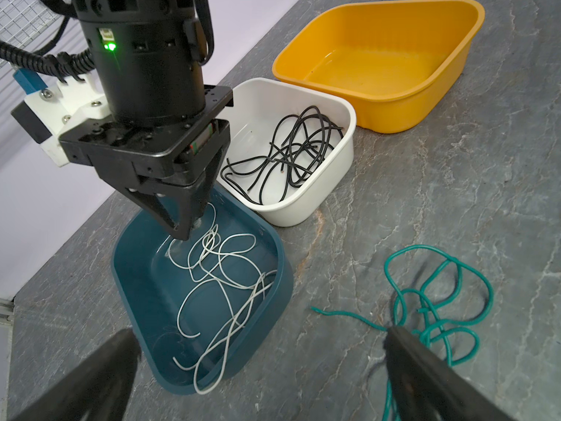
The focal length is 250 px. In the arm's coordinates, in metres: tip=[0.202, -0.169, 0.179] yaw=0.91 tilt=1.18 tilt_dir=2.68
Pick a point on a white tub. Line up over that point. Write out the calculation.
White tub: pixel (326, 187)
Where the gripper would land: (339, 382)
Gap right in the image ≈ 0.030 m, after correcting for the viewing angle (in raw pixels, the point is left of the landing spot)
Gap up in the image ≈ 0.170 m
Image right, in the arm's axes = (cos(yaw), sin(yaw)) = (cos(0.91), sin(0.91)) = (0.614, 0.790)
Image up, in the arm's axes = (-sin(yaw), cos(yaw)) = (-0.790, 0.614)
Move = gap right × image right + gap up × image up = 0.030 × (0.614, 0.790) + 0.170 × (-0.790, 0.614) = (-0.116, 0.128) m
Goal = tip + move = (0.202, -0.169) + (-0.116, 0.128) = (0.086, -0.041) m
Distance to move = √((-0.116)² + 0.128²) = 0.173 m
Lined up before the move (within 0.02 m)? 0.173 ≥ 0.02, so no
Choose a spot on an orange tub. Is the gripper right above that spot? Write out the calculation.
Orange tub: pixel (396, 110)
Where the gripper would land: (339, 382)
Gap right in the image ≈ 0.121 m
Gap up in the image ≈ 0.224 m
Image right, in the arm's axes = (cos(yaw), sin(yaw)) = (cos(0.91), sin(0.91)) = (0.614, 0.790)
Image up, in the arm's axes = (-sin(yaw), cos(yaw)) = (-0.790, 0.614)
Move = gap right × image right + gap up × image up = 0.121 × (0.614, 0.790) + 0.224 × (-0.790, 0.614) = (-0.103, 0.233) m
Goal = tip + move = (0.202, -0.169) + (-0.103, 0.233) = (0.099, 0.064) m
Distance to move = √((-0.103)² + 0.233²) = 0.255 m
Lined up (within 0.02 m)? 0.255 ≥ 0.02, so no
